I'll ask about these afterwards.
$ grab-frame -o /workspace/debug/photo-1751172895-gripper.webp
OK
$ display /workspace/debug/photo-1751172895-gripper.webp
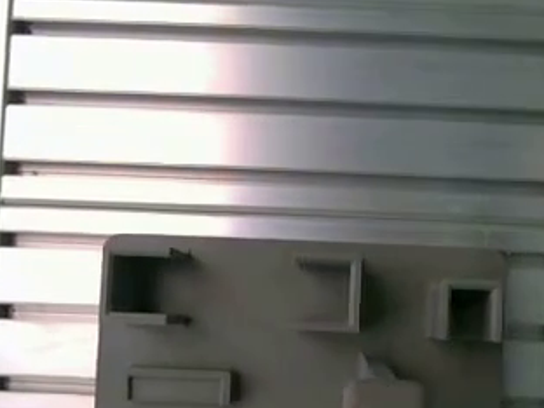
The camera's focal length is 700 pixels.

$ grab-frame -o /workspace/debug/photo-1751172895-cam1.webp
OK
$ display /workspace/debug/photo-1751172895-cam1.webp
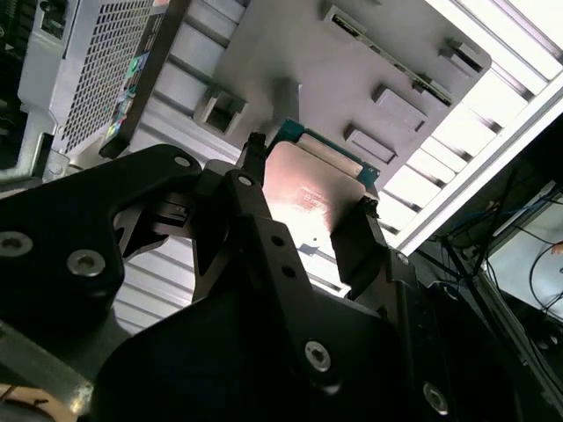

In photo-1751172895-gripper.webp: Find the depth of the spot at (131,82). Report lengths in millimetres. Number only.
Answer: 408
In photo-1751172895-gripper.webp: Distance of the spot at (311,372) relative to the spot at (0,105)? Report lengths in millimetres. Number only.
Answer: 229
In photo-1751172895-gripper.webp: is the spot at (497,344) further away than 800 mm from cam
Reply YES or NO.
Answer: NO.
